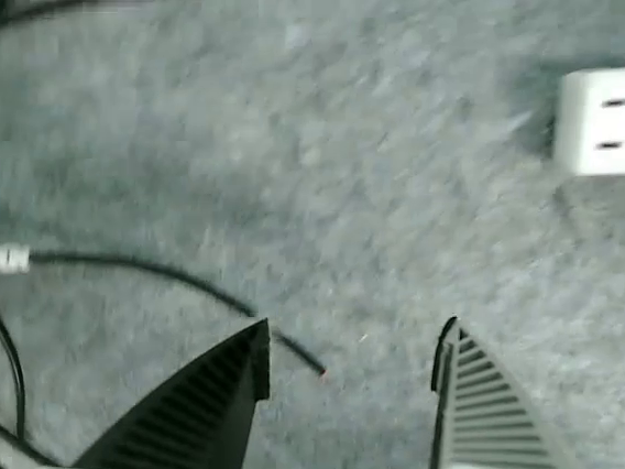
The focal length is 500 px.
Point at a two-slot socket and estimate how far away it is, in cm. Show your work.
Position in the image: (603, 121)
Edges: (599, 69), (599, 175)
Size in the image = 175 - 69 = 106 px
Physical size ≈ 3.0 cm
Depth = focal length · physical size / size in the image = 500 · 3.0 / 106 = 14.2 cm
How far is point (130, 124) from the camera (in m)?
0.183
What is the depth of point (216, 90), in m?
0.175
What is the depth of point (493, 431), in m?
0.088
